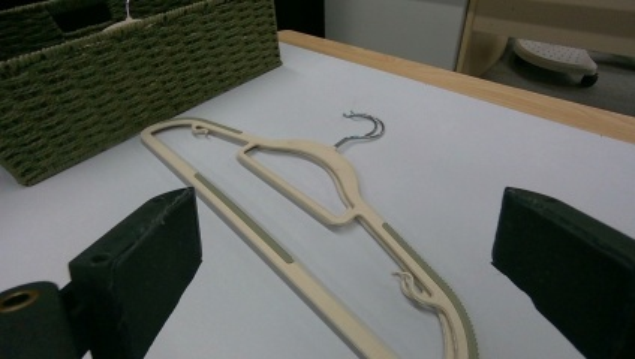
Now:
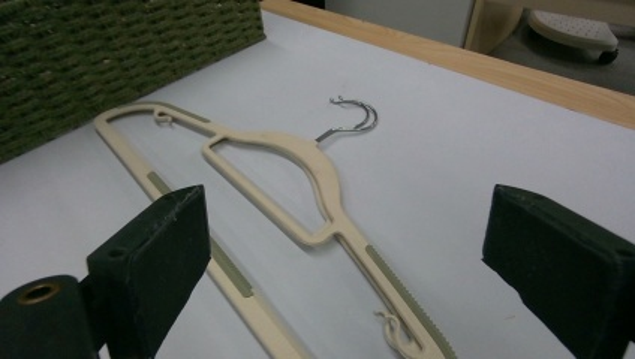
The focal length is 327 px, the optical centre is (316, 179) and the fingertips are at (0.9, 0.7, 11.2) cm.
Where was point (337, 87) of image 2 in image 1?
[348, 104]
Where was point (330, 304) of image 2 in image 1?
[355, 267]
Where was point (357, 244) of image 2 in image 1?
[375, 223]
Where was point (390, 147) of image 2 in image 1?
[396, 150]
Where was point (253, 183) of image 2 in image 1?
[284, 180]
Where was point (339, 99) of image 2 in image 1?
[350, 113]
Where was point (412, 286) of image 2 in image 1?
[421, 252]
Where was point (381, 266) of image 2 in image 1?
[396, 238]
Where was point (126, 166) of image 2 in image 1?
[172, 170]
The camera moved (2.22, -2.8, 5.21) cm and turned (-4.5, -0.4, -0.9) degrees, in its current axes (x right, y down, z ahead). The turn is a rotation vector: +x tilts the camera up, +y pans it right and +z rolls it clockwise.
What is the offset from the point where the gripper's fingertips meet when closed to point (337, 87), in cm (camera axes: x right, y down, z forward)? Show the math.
Match in image 1: (348, 104)
Lens distortion: small
Without the rotation = (348, 104) rotated by (4.5, 0.4, 0.9) degrees = (352, 77)
Disparity in x = 352 - 337 = 15 px
Pixels from centre = 352 - 316 = 36 px
Depth = (focal length * move right - pixels from centre * move ahead) / disparity = (327 * 2.22 - 36 * 5.21) / 15 = (725.94 - 187.56) / 15 = 538.38 / 15 = 35.9 cm
Right of the camera = (x - centre x) * depth / focal length = (337 - 316) * 35.9 / 327 = 2.3 cm
Down from the camera = (y - centre y) * depth / focal length = (87 - 179) * 35.9 / 327 = -10.1 cm
Offset = (right, down, depth) - fingertips = (2.3, -10.1, 35.9) - (0.9, 0.7, 11.2) = (1.4, -10.8, 24.7) cm
Between the fingers? no
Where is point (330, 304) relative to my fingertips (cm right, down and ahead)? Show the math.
Match in image 1: (355, 267)
Lens distortion: small
Without the rotation = (355, 267) rotated by (4.5, 0.4, 0.9) degrees = (355, 241)
Disparity in y = 241 - 304 = -63 px
Pixels from centre = 241 - 179 = 62 px
Depth = (focal length * move down - pixels from centre * move ahead) / disparity = (327 * (-2.8) - 62 * 5.21) / (-63) = (-915.6 - 323.02) / (-63) = -1238.62 / (-63) = 19.7 cm
Right of the camera = (x - centre x) * depth / focal length = (330 - 316) * 19.7 / 327 = 0.8 cm
Down from the camera = (y - centre y) * depth / focal length = (304 - 179) * 19.7 / 327 = 7.5 cm
Offset = (right, down, depth) - fingertips = (0.8, 7.5, 19.7) - (0.9, 0.7, 11.2) = (-0.1, 6.8, 8.5) cm
Between the fingers? no
